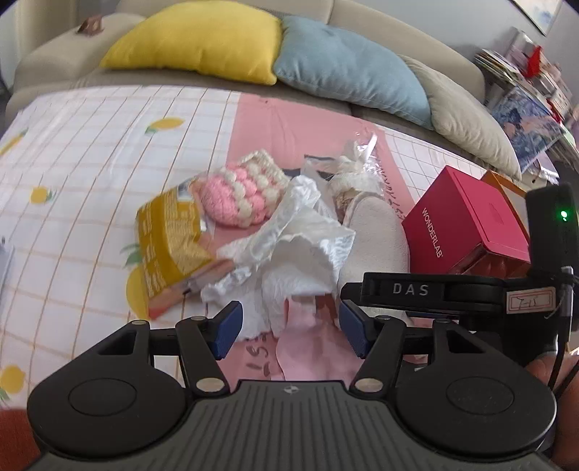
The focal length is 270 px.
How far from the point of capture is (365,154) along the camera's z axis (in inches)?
12.24

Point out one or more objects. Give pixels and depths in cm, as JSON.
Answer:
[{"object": "pink cloth", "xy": [308, 348], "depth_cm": 22.7}, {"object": "crumpled white tissue", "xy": [286, 250], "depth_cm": 20.2}, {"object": "yellow packet", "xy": [170, 243], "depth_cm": 19.6}]

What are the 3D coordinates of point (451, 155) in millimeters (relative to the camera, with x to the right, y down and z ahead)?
(382, -208, 539)

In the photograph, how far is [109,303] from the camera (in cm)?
19.9

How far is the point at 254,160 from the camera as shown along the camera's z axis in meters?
0.299

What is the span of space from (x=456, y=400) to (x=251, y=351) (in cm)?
18.9

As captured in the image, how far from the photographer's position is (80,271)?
0.205m

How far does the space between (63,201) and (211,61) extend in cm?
40.3

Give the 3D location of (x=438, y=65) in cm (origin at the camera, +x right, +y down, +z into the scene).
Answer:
(74.9, -89.4, 99.9)

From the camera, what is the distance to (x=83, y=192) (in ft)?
0.831

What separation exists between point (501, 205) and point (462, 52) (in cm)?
155.5

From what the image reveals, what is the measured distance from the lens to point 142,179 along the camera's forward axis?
288 millimetres

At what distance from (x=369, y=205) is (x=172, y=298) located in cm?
20.6

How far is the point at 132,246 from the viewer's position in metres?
0.237

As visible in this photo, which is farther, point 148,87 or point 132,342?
point 148,87

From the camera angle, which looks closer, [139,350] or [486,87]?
[139,350]

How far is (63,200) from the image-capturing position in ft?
0.784

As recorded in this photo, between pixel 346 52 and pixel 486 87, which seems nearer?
pixel 346 52
